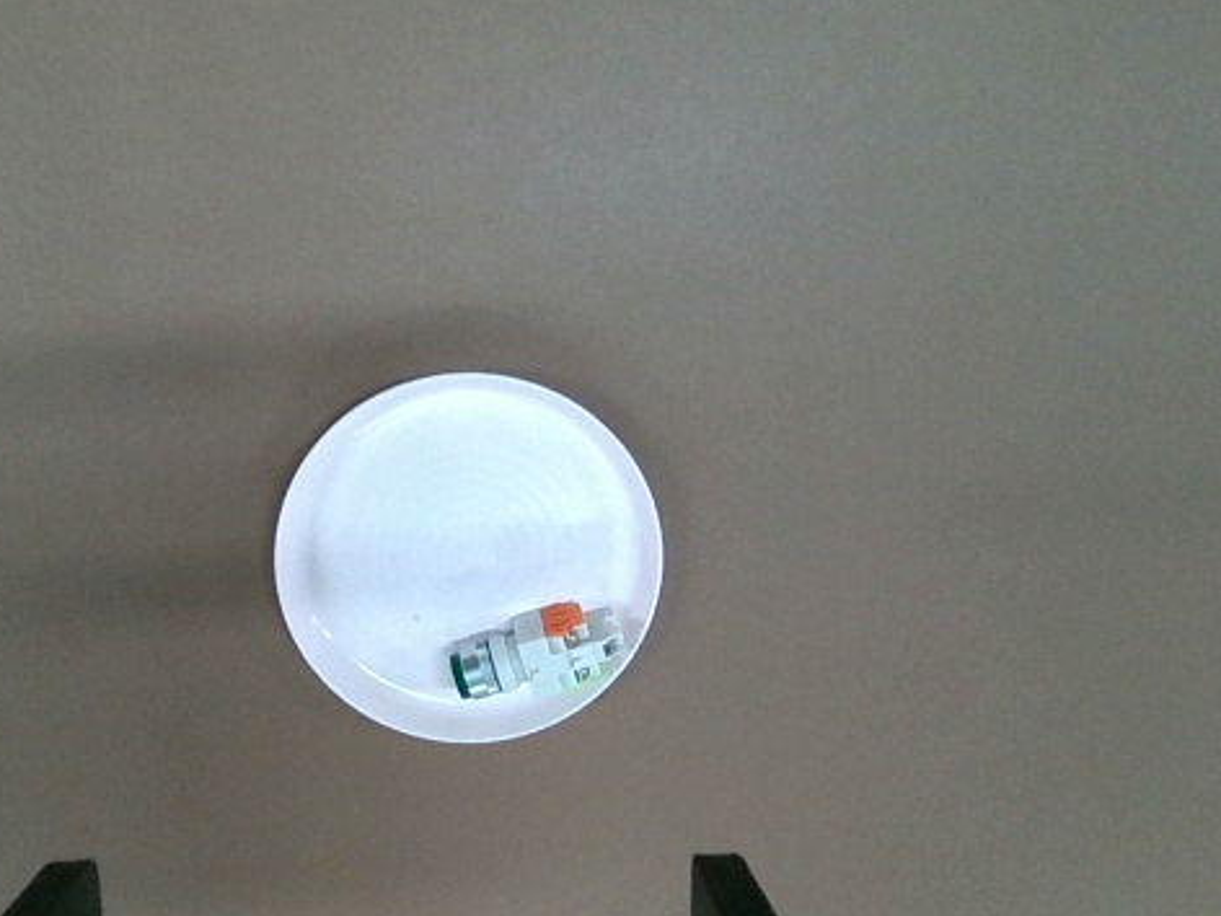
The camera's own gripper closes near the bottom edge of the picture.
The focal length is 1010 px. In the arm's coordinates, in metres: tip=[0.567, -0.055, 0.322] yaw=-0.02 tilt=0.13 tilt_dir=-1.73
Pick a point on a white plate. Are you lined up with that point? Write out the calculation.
White plate: pixel (466, 500)
Where the gripper would land: (446, 469)
Gap right in the picture ≈ 0.009 m
Gap up in the picture ≈ -0.015 m
Picture right, in the arm's axes = (cos(yaw), sin(yaw)) = (cos(-0.02), sin(-0.02)) = (1.000, -0.020)
Picture up, in the arm's axes = (-sin(yaw), cos(yaw)) = (0.020, 1.000)
Move = gap right × picture right + gap up × picture up = 0.009 × (1.000, -0.020) + (-0.015) × (0.020, 1.000) = (0.009, -0.015) m
New position = tip + move = (0.567, -0.055) + (0.009, -0.015) = (0.576, -0.070) m
Distance to move = √(0.009² + (-0.015)²) = 0.017 m
Lined up (within 0.02 m)? 0.017 < 0.02, so yes
